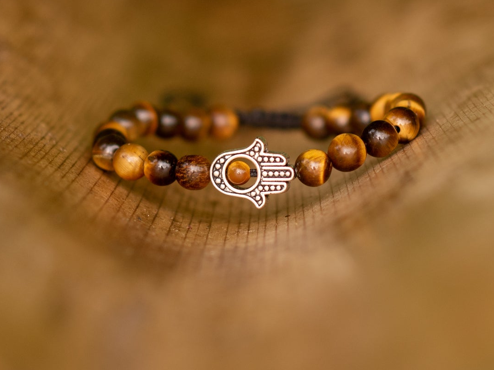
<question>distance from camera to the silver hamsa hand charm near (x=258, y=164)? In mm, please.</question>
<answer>The depth is 227 millimeters.</answer>
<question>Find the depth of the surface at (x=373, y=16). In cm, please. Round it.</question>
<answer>It's about 26 centimeters away.</answer>
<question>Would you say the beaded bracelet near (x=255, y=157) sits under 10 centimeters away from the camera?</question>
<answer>no</answer>
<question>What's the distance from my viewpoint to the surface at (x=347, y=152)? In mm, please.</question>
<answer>219 millimeters from the camera.</answer>
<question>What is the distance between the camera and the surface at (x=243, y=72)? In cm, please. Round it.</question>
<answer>26 centimeters from the camera.</answer>
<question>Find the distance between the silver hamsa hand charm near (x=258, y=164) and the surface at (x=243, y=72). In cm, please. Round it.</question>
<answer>approx 4 centimeters</answer>
